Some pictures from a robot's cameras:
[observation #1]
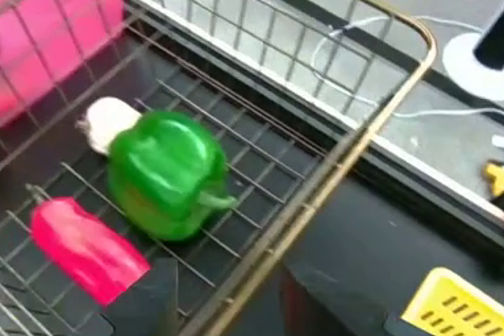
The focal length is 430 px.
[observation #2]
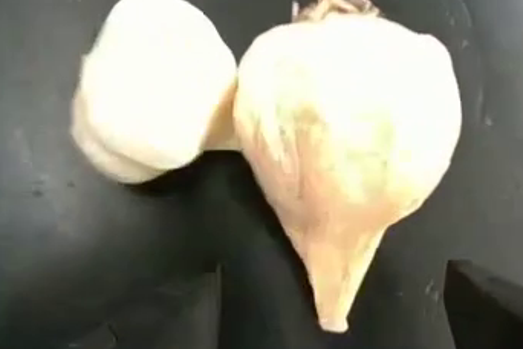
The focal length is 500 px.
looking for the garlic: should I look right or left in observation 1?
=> Left
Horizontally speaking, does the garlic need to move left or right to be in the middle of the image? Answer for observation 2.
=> Left
